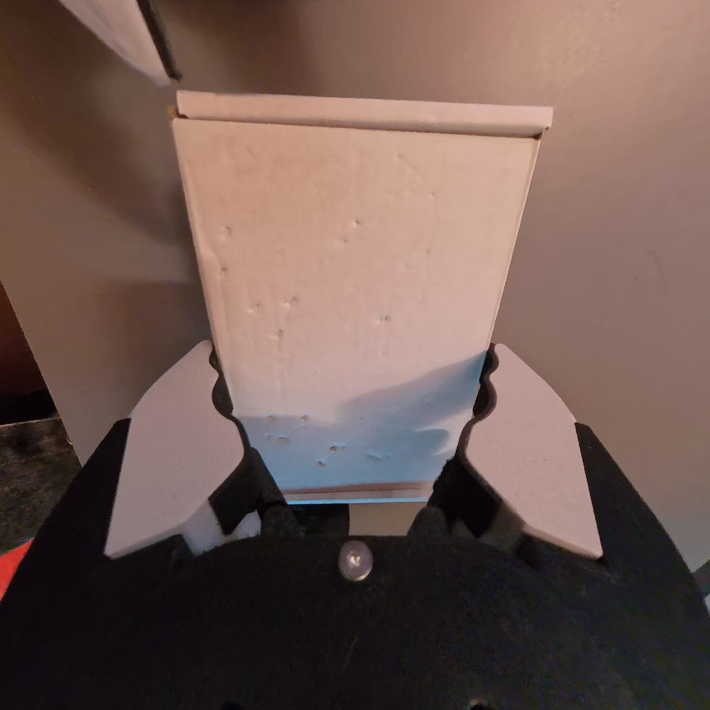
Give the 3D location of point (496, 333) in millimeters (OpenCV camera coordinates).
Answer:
(83, -12, 175)

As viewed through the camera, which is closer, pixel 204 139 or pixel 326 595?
pixel 326 595

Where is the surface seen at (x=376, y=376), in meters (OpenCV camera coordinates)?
(0.009, 0.009, 0.119)

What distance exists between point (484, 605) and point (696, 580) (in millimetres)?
473

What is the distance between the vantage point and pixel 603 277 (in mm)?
159

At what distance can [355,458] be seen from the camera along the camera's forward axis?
13.8 cm

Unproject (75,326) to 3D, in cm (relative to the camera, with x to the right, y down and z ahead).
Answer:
(-15.9, -1.6, 16.9)

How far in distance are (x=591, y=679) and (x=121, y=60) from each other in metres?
0.21

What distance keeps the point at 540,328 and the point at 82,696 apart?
205 millimetres

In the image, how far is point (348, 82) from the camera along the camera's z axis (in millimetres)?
120

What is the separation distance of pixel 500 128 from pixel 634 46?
3.71 inches

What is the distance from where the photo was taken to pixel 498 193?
3.56 inches

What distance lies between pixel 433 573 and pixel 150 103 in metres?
0.18

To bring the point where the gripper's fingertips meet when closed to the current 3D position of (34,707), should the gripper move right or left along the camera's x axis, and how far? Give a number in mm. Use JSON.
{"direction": "left", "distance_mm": 41}

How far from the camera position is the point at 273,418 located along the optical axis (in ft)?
0.41

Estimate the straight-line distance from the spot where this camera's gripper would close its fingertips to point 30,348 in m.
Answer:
0.21

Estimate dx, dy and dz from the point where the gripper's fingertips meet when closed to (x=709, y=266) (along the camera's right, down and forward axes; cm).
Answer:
(18.6, -3.8, 1.2)

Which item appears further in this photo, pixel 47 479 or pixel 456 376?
pixel 47 479

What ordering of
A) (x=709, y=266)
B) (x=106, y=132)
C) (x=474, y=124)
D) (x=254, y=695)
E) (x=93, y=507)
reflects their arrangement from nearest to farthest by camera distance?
(x=254, y=695) → (x=93, y=507) → (x=474, y=124) → (x=106, y=132) → (x=709, y=266)

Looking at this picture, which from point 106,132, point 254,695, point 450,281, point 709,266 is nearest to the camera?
point 254,695

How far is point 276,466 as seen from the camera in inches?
5.44

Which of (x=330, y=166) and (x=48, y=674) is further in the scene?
(x=330, y=166)

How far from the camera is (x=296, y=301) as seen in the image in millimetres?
102

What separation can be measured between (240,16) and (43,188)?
0.12 m

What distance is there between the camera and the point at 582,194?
14.0 centimetres

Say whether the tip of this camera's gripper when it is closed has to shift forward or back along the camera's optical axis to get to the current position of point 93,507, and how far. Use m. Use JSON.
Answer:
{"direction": "back", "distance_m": 0.084}

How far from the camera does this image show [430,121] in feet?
0.27
